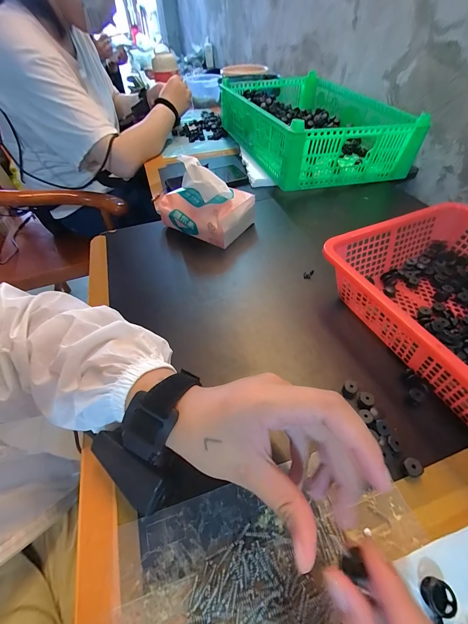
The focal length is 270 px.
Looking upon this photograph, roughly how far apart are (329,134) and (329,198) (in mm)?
107

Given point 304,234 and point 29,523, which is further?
point 304,234

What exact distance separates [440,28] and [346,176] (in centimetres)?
30.8

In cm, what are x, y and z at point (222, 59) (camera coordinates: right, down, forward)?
(-6.9, -149.2, 157.3)

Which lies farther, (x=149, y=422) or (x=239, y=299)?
(x=239, y=299)

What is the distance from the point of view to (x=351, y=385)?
26.2 cm

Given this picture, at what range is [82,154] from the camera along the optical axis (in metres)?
0.654

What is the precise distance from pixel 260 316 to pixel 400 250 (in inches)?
8.32

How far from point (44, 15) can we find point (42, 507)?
869mm

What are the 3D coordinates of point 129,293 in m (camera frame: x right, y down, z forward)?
(-0.148, -0.026, 0.378)

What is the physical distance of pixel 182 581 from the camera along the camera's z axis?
0.182 metres

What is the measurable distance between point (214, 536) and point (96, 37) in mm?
1805

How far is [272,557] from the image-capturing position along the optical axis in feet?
0.613

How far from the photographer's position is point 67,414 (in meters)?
0.226

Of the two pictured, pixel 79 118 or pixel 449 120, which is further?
pixel 79 118

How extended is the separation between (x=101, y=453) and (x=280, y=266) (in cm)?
31.8

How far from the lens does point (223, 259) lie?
410 millimetres

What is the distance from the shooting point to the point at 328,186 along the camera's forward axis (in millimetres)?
539

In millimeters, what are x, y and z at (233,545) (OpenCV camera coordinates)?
(0, 168, 191)

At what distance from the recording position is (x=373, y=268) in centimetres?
35.6

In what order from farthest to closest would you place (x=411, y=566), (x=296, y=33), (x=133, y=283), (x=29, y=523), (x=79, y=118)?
1. (x=296, y=33)
2. (x=79, y=118)
3. (x=133, y=283)
4. (x=29, y=523)
5. (x=411, y=566)

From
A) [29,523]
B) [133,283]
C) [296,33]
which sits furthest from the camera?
[296,33]

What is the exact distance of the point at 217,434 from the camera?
0.163 m
